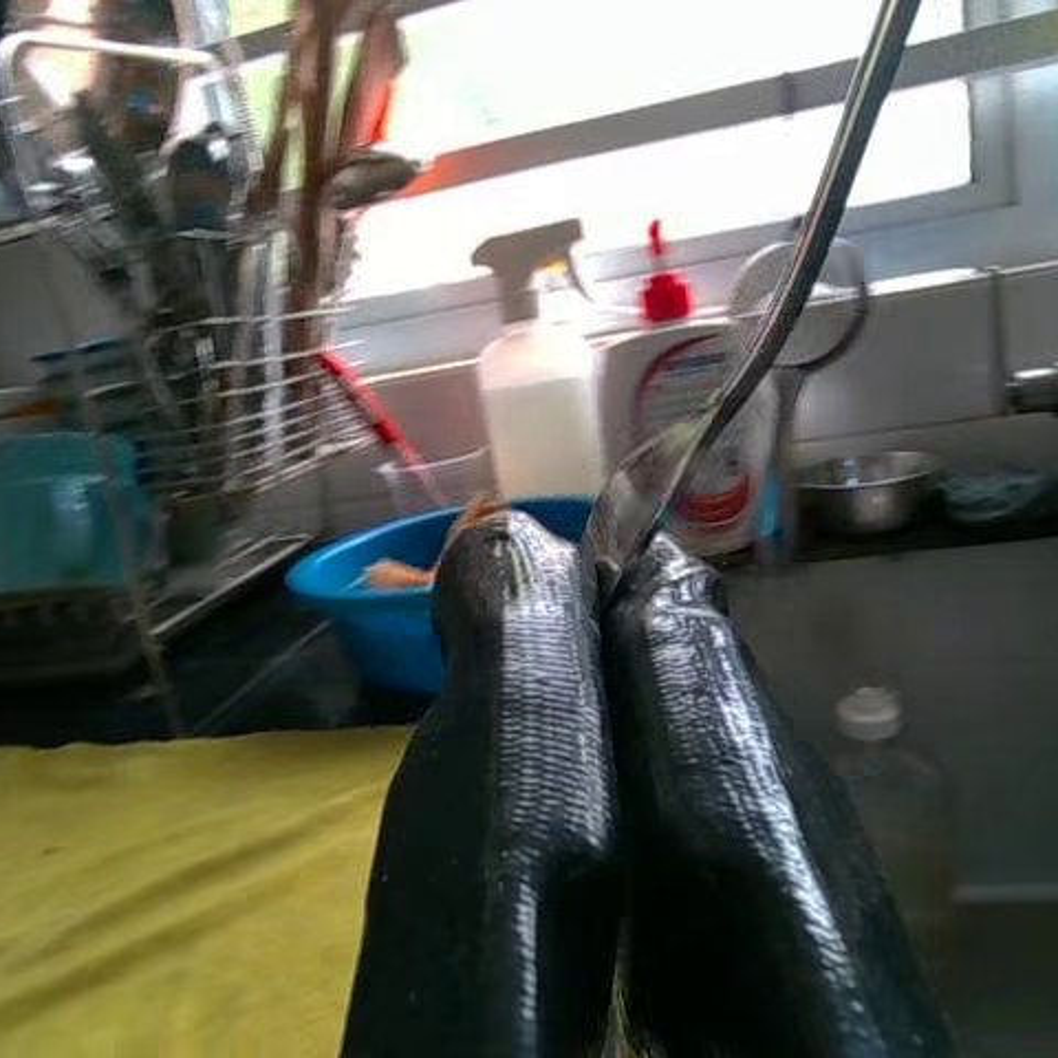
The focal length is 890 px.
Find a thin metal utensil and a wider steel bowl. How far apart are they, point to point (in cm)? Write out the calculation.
Thin metal utensil: pixel (607, 538), depth ~ 9.6 cm
Wider steel bowl: pixel (856, 494), depth ~ 47.6 cm
Offset across the image ~ 17.3 cm
Depth offset = 47.6 - 9.6 = 38.0 cm
Straight-line distance = sqrt(offset across the image**2 + depth offset**2) = sqrt(17.3**2 + 38.0**2) = 41.8 cm
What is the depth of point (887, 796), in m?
0.446
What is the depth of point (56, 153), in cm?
38.1
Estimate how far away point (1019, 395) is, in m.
0.464
